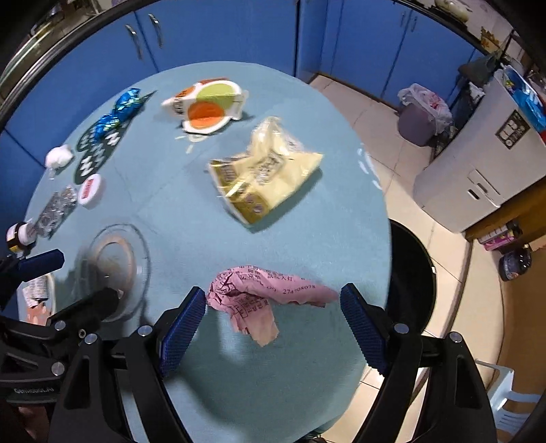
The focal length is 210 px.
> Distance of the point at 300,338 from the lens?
11.9 cm
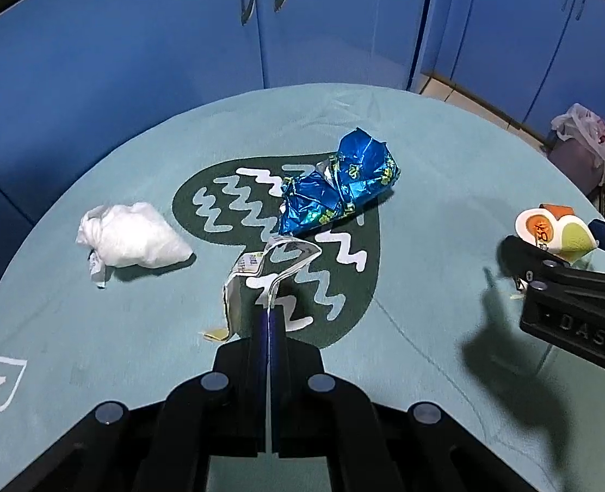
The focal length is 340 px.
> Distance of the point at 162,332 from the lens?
17.0 cm
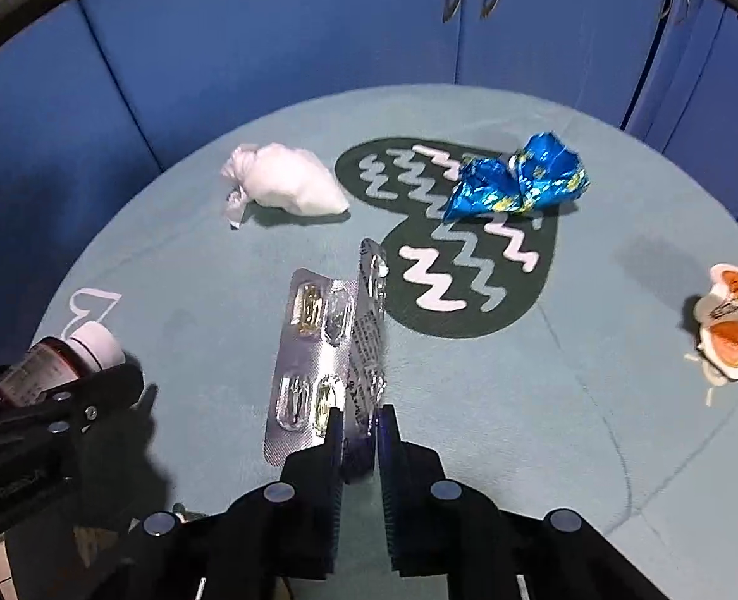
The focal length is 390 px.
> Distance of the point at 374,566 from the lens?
12.0 cm
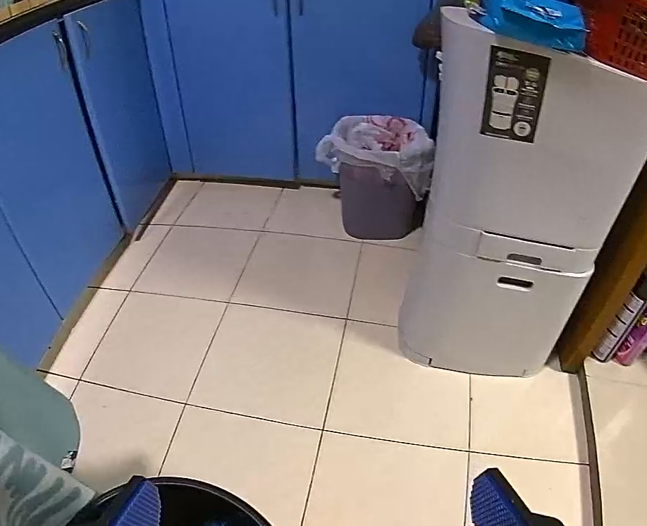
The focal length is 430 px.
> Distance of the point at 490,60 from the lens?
48.1 cm
